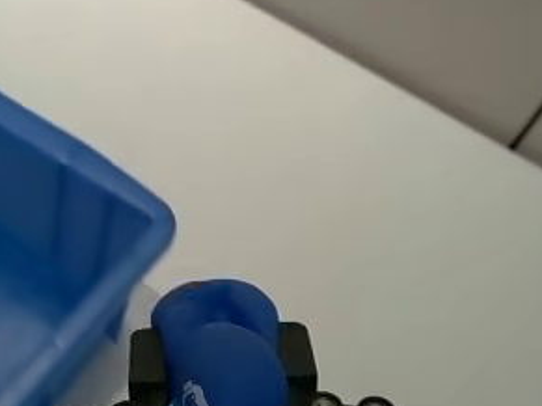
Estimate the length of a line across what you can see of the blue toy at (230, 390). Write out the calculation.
True size ≈ 2.3 cm
Endpoints: (174, 395), (285, 386)
Size in the image = √((285 - 174)² + (395 - 386)²) = 111 px
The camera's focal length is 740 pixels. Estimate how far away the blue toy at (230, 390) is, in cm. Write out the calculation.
Depth = focal length × true size / size in the image = 740 × 2.3 / 111 = 15.3 cm
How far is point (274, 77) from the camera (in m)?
0.459
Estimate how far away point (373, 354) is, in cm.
34.3
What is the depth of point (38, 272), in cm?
32.9
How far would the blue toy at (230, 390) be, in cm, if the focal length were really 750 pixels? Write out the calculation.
Depth = focal length × true size / size in the image = 750 × 2.3 / 111 = 15.5 cm
